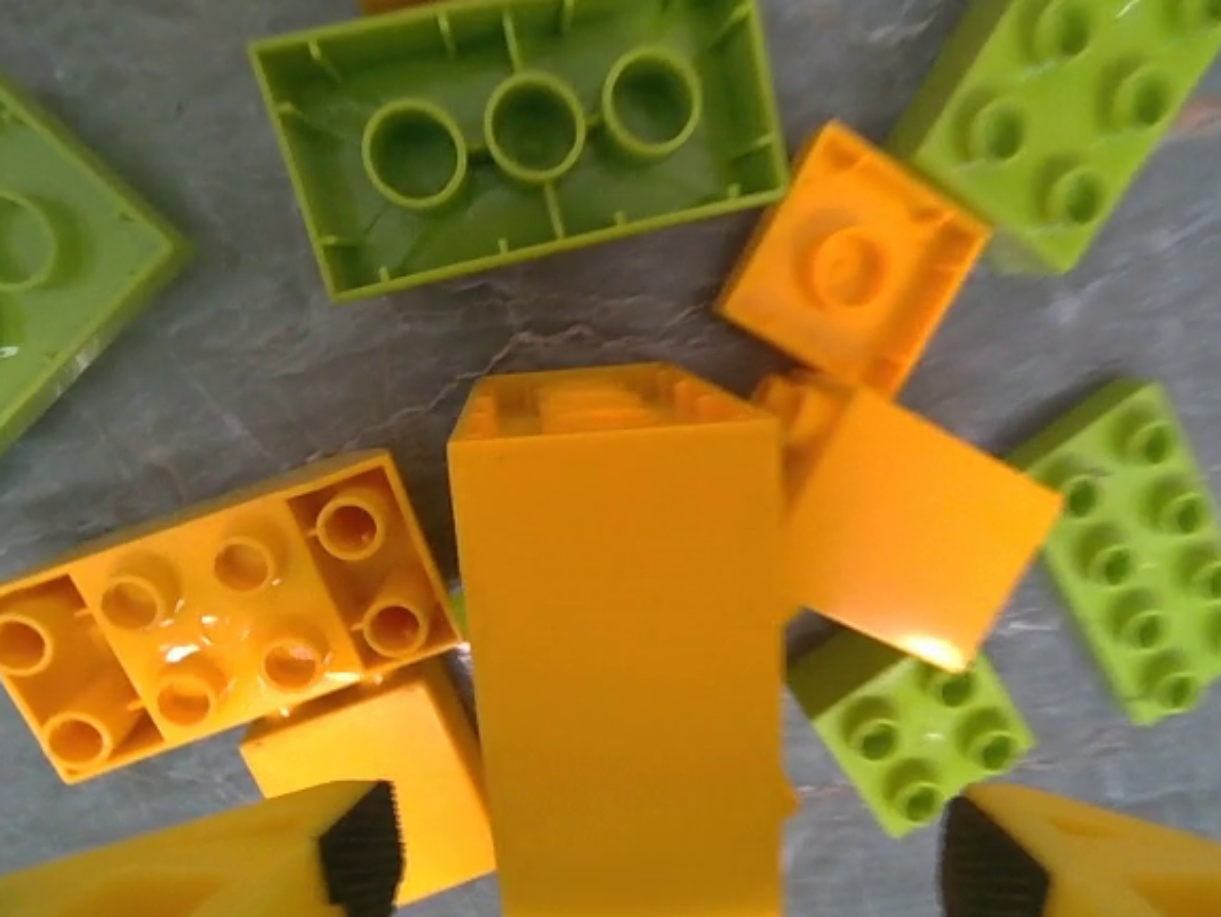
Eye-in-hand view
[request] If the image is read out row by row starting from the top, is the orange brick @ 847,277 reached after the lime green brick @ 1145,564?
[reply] no
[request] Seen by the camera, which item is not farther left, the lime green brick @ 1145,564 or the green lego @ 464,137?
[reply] the lime green brick
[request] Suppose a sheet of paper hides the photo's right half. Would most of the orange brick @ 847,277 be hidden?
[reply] yes
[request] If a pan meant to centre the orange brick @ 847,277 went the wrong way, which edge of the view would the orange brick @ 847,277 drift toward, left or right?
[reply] right
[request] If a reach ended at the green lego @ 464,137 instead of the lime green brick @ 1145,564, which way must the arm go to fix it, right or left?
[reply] right
